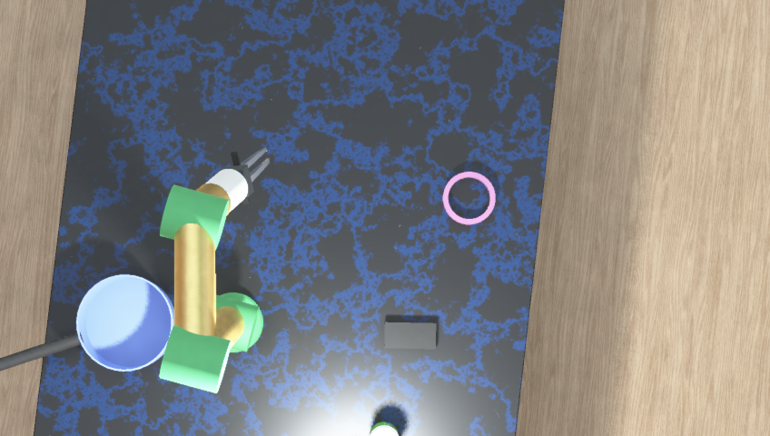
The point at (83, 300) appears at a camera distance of 4.05 meters.
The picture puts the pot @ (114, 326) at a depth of 4.14 meters.
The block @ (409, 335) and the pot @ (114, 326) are 0.53 meters apart.
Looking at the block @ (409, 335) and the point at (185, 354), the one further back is the block @ (409, 335).
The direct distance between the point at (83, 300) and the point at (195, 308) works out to 0.65 meters.
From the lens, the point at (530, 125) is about 4.16 meters away.
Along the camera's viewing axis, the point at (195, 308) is 3.45 meters out.
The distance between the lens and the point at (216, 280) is 4.15 meters.
